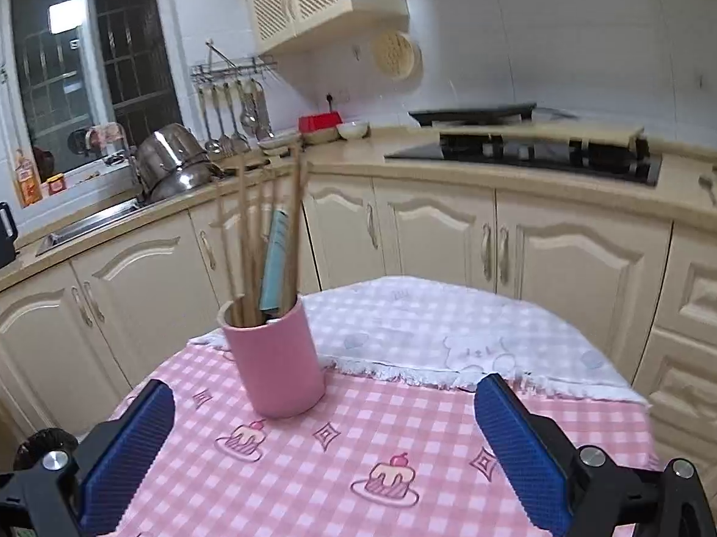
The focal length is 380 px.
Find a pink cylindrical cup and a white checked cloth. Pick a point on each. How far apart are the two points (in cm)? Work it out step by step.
Pink cylindrical cup: at (276, 358), depth ≈ 32.6 cm
White checked cloth: at (415, 330), depth ≈ 44.1 cm
Gap in the image plane ≈ 15.1 cm
Depth gap = 44.1 - 32.6 = 11.5 cm
Straight-line distance = √(gap in the image plane² + depth gap²) = √(15.1² + 11.5²) = 19.0 cm
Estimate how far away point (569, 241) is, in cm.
65.5
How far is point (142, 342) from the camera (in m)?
1.172
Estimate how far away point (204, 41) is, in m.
1.532
